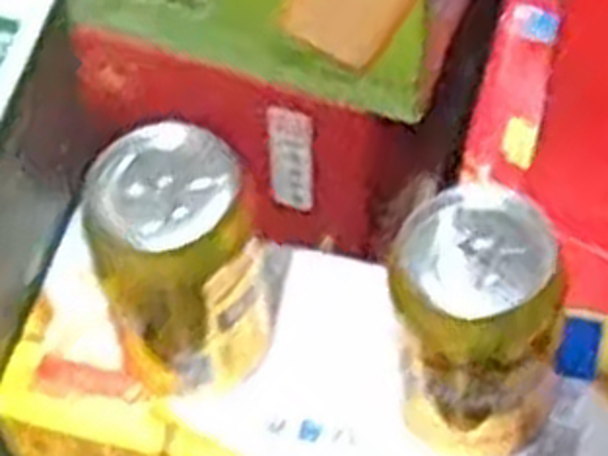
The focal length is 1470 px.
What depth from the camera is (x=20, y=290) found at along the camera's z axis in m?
0.62

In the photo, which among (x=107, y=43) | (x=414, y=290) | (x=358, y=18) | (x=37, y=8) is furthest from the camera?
(x=107, y=43)

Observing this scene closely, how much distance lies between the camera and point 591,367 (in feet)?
2.02

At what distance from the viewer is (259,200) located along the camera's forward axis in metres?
1.10

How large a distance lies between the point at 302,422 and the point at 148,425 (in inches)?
2.51

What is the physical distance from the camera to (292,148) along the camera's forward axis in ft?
3.36

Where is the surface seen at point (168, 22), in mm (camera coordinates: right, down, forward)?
(-88, -132, 952)

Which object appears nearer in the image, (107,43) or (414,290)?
(414,290)

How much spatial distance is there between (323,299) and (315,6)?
30.9cm

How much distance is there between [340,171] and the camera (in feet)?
3.69

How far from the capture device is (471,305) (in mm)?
504

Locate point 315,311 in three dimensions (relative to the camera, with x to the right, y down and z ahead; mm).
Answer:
(5, 36, 632)

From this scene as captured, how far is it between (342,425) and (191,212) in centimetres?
12.8

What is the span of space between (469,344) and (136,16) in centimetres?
50.6

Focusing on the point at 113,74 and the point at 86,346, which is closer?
the point at 86,346

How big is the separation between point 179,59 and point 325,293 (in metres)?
0.40

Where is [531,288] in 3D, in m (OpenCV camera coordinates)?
(0.080, 0.021, 0.514)

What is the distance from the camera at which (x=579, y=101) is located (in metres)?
0.98

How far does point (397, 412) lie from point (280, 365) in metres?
0.06

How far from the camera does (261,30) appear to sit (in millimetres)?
929

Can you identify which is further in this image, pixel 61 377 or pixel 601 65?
pixel 601 65

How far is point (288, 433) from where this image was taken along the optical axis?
0.61m

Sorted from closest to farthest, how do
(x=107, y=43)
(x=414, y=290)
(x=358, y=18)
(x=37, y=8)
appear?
(x=414, y=290) → (x=37, y=8) → (x=358, y=18) → (x=107, y=43)
